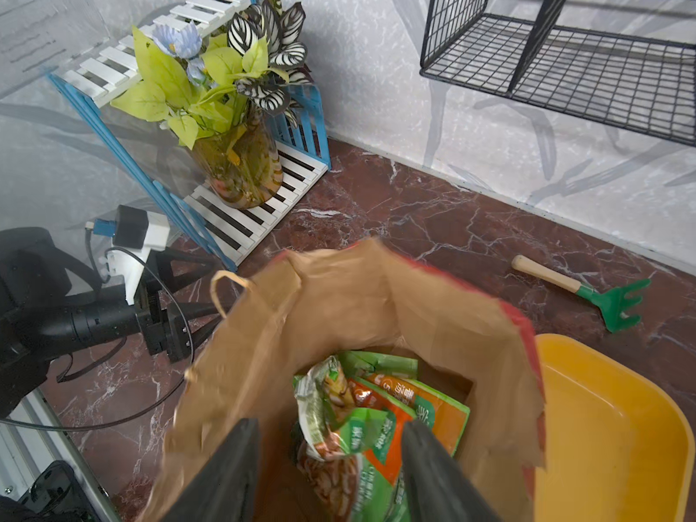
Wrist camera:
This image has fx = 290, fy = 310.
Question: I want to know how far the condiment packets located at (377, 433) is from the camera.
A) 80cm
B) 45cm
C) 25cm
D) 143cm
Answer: C)

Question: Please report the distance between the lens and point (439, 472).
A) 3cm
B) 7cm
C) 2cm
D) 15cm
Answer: B)

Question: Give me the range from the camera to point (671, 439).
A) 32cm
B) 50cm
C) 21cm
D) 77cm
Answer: A)

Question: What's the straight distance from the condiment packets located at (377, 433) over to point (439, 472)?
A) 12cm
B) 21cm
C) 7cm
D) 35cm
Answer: B)

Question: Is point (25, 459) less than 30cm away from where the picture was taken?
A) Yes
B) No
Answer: B)

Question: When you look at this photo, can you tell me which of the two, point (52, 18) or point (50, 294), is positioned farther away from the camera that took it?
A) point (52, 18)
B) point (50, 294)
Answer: A)

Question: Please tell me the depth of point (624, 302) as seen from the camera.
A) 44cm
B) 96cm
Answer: A)

